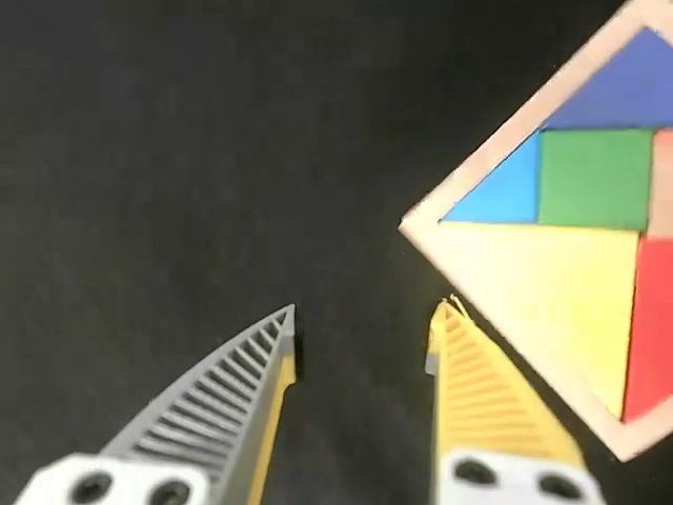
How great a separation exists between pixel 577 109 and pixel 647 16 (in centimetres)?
3.7

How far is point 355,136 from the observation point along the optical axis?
0.195m

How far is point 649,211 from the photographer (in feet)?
0.545

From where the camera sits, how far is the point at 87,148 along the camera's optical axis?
0.755 ft

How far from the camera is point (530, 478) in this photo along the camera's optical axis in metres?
0.071

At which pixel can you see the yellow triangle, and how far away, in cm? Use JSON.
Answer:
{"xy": [547, 283], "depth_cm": 17.5}

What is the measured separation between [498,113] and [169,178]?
14.3 centimetres

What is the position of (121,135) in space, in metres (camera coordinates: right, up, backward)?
(-0.095, 0.052, -0.224)

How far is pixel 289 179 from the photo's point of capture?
203mm

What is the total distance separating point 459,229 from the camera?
0.182 meters

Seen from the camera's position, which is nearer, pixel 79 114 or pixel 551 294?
pixel 551 294

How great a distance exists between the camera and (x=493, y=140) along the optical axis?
179 millimetres

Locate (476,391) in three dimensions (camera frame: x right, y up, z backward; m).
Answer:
(0.030, -0.029, -0.095)

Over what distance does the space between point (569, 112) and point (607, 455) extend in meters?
0.127

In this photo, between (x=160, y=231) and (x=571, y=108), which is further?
(x=160, y=231)

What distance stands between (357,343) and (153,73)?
15.1 cm

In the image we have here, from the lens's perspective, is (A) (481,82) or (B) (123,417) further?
(B) (123,417)

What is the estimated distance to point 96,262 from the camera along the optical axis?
234 millimetres
